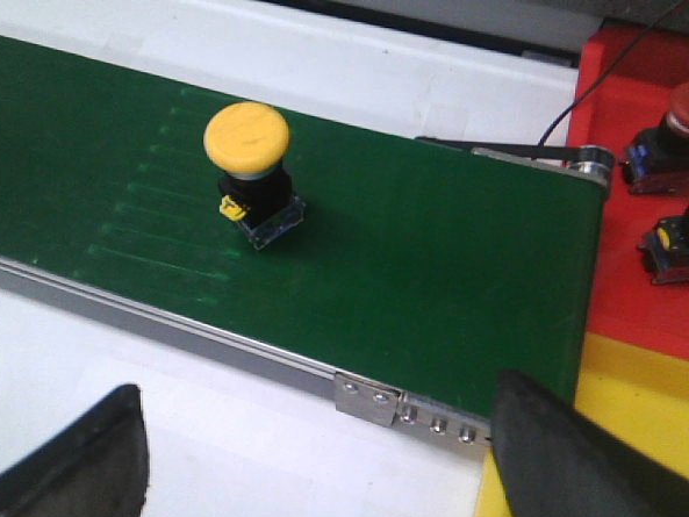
* **the red tray at (632, 231) left/right of gripper:** right
* **the yellow flat tray at (595, 406) forward distance from tips along the gripper's pointing direction:** 18.8 cm
* **the yellow flat tray at (595, 406) offset left or right of the jaws:** right 15.9 cm
* **forward reach from the fingertips to the red tray at (632, 231):** 27.0 cm
